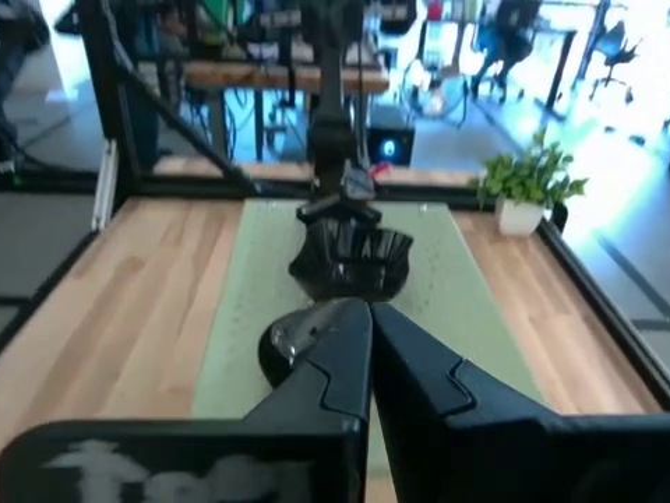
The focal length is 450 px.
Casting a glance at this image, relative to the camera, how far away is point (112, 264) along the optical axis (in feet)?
2.134

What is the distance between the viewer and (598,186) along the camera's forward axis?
10.270 ft

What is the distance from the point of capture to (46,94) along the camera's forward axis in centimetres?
360.4

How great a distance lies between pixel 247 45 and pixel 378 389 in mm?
1955

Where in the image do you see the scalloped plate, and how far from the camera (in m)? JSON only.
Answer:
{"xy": [353, 254], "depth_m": 0.370}

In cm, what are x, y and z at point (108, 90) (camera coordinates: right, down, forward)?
(-35.9, -25.5, 71.9)

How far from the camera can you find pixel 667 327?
1.897 m

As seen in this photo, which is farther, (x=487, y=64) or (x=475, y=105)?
(x=475, y=105)

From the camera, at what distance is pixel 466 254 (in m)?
0.438

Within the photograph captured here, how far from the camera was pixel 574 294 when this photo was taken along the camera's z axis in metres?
0.640

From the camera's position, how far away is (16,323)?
540 millimetres

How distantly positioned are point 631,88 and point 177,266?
5009mm

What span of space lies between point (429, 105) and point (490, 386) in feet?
14.471

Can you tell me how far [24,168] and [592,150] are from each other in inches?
157.63

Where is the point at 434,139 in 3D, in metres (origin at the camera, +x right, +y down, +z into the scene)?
(0.835, -0.940, 3.812)

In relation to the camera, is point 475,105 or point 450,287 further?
point 475,105

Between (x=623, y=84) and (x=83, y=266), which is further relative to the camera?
(x=623, y=84)

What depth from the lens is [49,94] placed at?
11.849 feet
